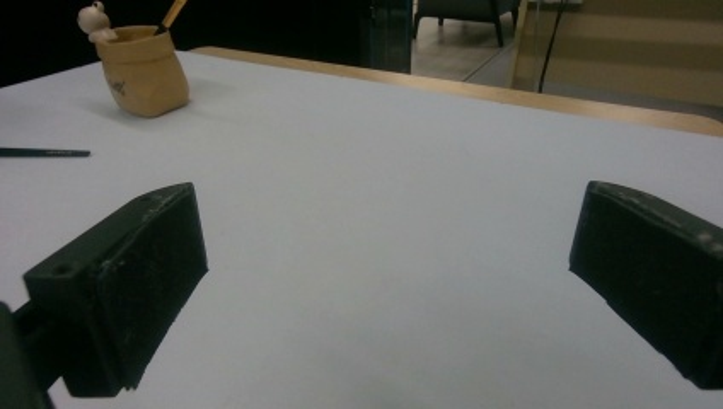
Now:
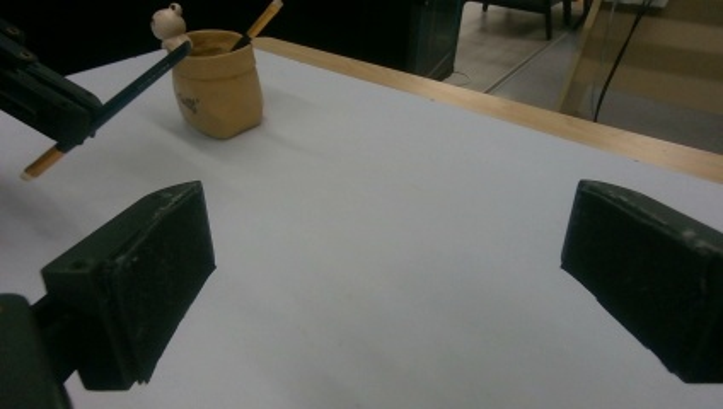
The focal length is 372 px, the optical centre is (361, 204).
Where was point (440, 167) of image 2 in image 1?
[335, 121]
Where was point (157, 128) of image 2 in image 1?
[94, 115]
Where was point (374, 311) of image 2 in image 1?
[254, 212]
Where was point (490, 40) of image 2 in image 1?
[446, 50]
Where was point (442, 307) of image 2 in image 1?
[310, 206]
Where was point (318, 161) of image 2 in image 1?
[231, 125]
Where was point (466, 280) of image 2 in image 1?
[334, 188]
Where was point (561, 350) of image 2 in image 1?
[397, 221]
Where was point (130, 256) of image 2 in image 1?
on the gripper
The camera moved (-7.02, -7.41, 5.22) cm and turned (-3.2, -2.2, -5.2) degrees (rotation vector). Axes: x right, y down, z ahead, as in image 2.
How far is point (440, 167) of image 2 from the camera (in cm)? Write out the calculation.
In image 1: (335, 121)
Lens distortion: small
Corrected for the turn = (335, 121) rotated by (3.2, 2.2, 5.2) degrees = (358, 98)
Shift in x = 358 - 440 = -82 px
Pixels from centre = 358 - 361 = -3 px
Depth = (focal length · move right - pixels from centre · move ahead) / shift = (372 · (-7.02) - (-3) · 5.22) / (-82) = (-2611.44 - (-15.66)) / (-82) = -2595.78 / (-82) = 31.7 cm
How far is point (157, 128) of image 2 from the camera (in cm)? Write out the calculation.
In image 1: (94, 115)
Lens distortion: small
Corrected for the turn = (94, 115) rotated by (3.2, 2.2, 5.2) degrees = (121, 72)
Shift in y = 72 - 128 = -56 px
Pixels from centre = 72 - 204 = -132 px
Depth = (focal length · move down - pixels from centre · move ahead) / shift = (372 · (-7.41) - (-132) · 5.22) / (-56) = (-2756.52 - (-689.04)) / (-56) = -2067.48 / (-56) = 36.9 cm
